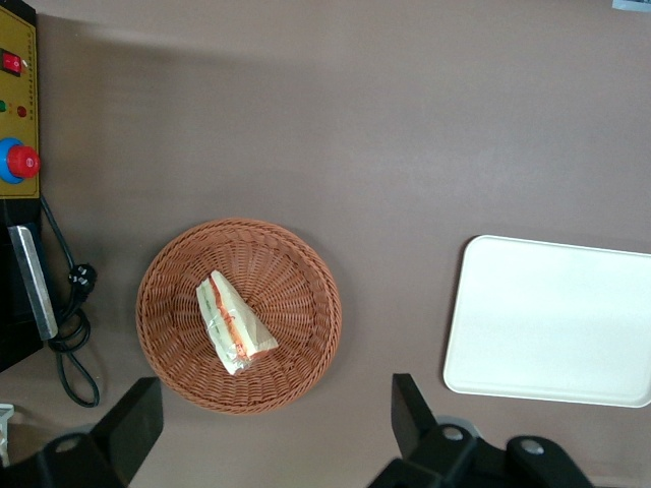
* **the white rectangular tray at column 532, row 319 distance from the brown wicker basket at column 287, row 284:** 41 centimetres.
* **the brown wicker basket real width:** 29 centimetres.
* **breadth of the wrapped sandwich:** 7 centimetres.
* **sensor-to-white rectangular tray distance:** 65 centimetres.
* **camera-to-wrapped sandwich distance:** 51 centimetres.
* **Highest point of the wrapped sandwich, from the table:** 13 centimetres.
